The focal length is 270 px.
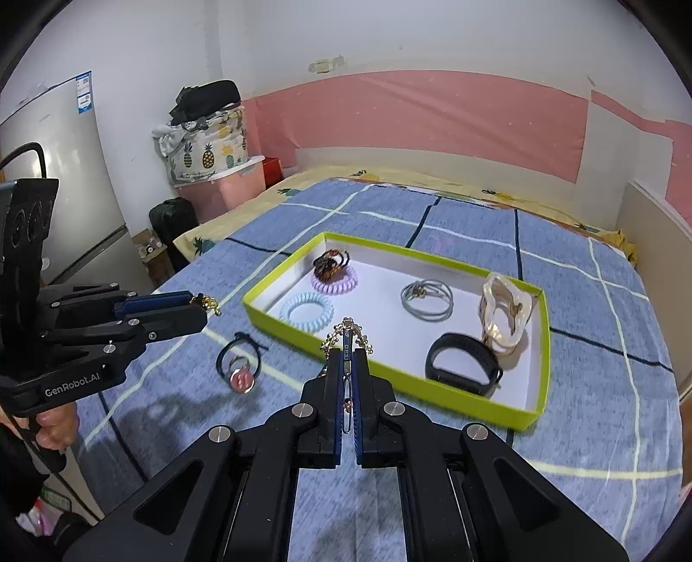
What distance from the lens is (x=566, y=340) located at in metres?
0.208

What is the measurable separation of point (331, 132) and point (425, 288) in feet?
4.997

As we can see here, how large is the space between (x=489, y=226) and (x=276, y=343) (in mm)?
373

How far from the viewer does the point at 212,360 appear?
0.230 metres

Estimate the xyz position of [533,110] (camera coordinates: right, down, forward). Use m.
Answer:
(0.890, -0.843, 0.789)

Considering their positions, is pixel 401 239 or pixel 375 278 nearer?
pixel 375 278

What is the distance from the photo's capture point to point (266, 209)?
1.175 metres

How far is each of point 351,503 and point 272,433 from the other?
0.401 ft

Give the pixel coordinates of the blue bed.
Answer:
(583, 389)

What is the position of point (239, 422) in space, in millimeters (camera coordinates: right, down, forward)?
(-83, 105, 181)

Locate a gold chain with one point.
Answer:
(346, 335)

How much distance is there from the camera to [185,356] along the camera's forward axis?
23.5cm

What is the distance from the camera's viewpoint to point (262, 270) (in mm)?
341

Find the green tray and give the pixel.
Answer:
(302, 330)

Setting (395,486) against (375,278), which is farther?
(375,278)

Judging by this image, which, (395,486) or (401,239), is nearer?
(395,486)

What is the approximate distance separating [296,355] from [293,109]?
70.14 inches

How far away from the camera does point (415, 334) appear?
23.9 centimetres

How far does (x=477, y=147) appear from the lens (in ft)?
3.516

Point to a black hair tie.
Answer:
[239, 361]

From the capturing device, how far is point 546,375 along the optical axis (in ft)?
0.504
